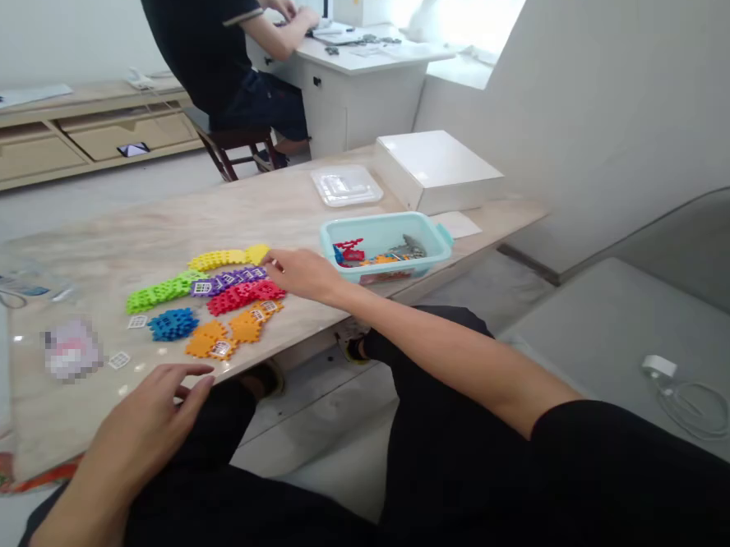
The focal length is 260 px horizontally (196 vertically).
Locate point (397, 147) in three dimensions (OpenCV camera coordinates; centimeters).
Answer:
(9.3, -48.6, 76.1)

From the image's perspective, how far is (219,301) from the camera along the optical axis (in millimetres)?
532

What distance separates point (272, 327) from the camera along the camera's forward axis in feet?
1.691

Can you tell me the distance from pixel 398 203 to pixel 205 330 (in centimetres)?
67.2

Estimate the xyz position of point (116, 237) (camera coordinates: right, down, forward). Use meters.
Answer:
(-0.615, -0.117, 0.610)

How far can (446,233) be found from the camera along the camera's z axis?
541 millimetres

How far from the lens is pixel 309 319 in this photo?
53.7cm

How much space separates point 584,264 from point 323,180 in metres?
0.977

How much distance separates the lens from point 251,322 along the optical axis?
0.506 m

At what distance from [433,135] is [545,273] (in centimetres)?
89.3

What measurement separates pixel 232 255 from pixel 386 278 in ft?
1.212

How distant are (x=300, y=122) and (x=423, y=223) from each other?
1005 mm

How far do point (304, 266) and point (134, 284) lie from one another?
0.468 metres

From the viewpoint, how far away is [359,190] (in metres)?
0.796

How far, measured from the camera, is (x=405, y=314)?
1.009 feet

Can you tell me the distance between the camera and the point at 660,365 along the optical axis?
59.3 cm

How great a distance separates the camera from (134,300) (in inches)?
20.57

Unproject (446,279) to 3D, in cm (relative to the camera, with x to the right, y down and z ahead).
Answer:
(27.1, 2.7, 89.0)
